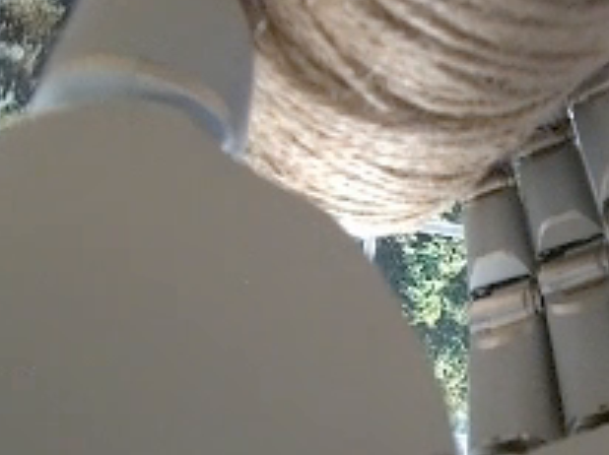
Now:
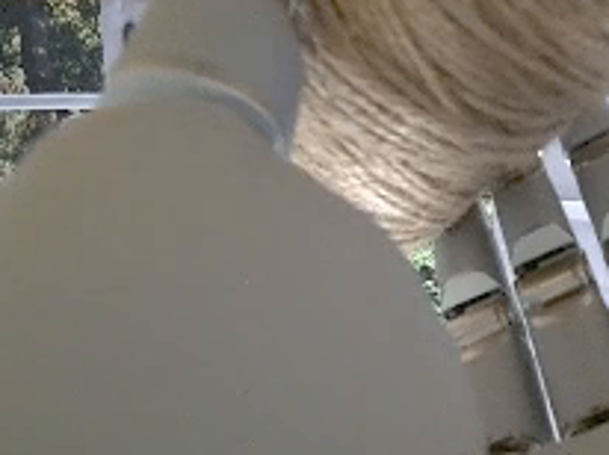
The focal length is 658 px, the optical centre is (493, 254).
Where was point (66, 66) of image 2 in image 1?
out of view
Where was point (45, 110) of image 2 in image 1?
out of view
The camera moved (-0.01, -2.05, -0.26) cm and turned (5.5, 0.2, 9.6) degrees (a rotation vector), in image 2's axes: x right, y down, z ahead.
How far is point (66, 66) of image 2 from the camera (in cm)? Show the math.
Match in image 1: out of view, so can't triangulate
Estimated depth: about 56.5 cm
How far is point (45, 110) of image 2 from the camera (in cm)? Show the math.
Match in image 1: out of view, so can't triangulate
Estimated depth: about 56.8 cm
